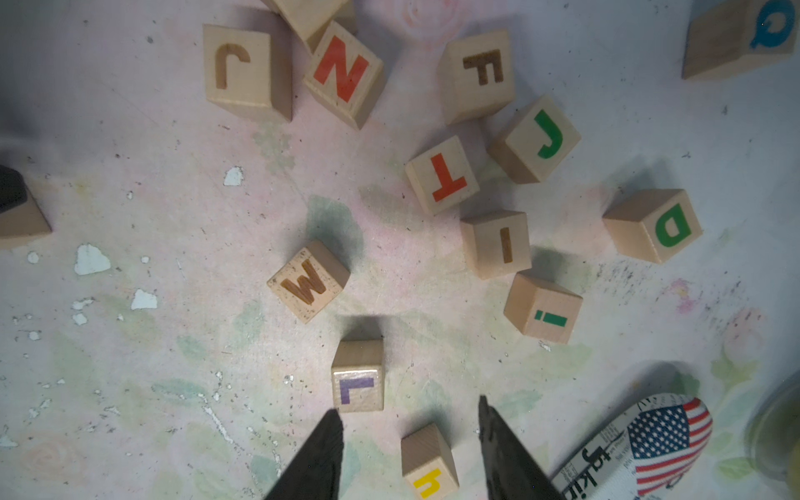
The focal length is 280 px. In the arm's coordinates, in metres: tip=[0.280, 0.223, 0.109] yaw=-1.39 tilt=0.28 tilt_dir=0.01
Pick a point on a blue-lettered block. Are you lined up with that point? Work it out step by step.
Blue-lettered block: pixel (356, 368)
Where the gripper would land: (399, 311)
Error right in the image ≈ -0.025 m
Error up in the image ≈ -0.022 m
Image right, in the arm's axes = (cos(yaw), sin(yaw)) = (cos(-1.39), sin(-1.39)) = (0.180, -0.984)
Image up, in the arm's axes = (-sin(yaw), cos(yaw)) = (0.984, 0.180)
Move = error right × image right + error up × image up = -0.025 × (0.180, -0.984) + (-0.022) × (0.984, 0.180) = (-0.026, 0.021) m
Target = tip + move = (0.280, 0.223) + (-0.026, 0.021) = (0.254, 0.244) m
Length of the move = √((-0.026)² + 0.021²) = 0.033 m
Lined up (within 0.02 m)? 0.033 ≥ 0.02, so no
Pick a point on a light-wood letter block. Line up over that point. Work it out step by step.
Light-wood letter block: pixel (309, 282)
Where the gripper would land: (399, 311)
Error right in the image ≈ -0.050 m
Error up in the image ≈ 0.027 m
Image right, in the arm's axes = (cos(yaw), sin(yaw)) = (cos(-1.39), sin(-1.39)) = (0.180, -0.984)
Image up, in the arm's axes = (-sin(yaw), cos(yaw)) = (0.984, 0.180)
Move = error right × image right + error up × image up = -0.050 × (0.180, -0.984) + 0.027 × (0.984, 0.180) = (0.018, 0.054) m
Target = tip + move = (0.280, 0.223) + (0.018, 0.054) = (0.298, 0.277) m
Length of the move = √(0.018² + 0.054²) = 0.057 m
Lined up to begin with (within 0.02 m)? 0.057 ≥ 0.02, so no
